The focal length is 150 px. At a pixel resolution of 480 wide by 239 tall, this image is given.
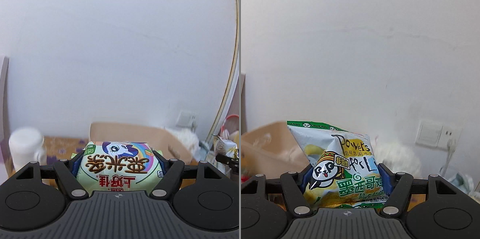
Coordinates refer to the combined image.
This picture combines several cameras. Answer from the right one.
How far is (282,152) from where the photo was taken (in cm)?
47.2

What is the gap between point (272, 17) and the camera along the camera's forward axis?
51.2 centimetres

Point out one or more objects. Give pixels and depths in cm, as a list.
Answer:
- translucent plastic bin (268, 147): 40.4 cm
- silver-and-green chip bag (340, 161): 11.0 cm
- white wall (348, 60): 50.8 cm

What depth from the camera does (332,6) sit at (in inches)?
18.37

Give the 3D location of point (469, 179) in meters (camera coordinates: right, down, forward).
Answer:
(0.391, 0.197, 0.392)

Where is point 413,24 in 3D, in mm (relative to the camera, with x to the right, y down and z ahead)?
(194, -343, 436)

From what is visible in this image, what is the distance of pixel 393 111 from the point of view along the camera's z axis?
0.516 metres

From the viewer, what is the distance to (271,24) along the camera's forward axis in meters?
0.520

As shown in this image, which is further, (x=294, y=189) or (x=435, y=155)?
(x=435, y=155)

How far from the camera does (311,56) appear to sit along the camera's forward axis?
0.528 meters

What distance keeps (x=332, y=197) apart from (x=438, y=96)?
1.648 ft

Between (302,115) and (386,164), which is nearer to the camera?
(386,164)

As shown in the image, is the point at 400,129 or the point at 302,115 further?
the point at 302,115

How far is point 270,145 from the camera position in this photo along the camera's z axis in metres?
0.415

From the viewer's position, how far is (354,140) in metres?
0.131

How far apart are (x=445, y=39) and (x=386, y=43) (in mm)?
227

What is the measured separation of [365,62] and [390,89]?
0.129m

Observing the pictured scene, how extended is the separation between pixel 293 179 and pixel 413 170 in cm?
30.4
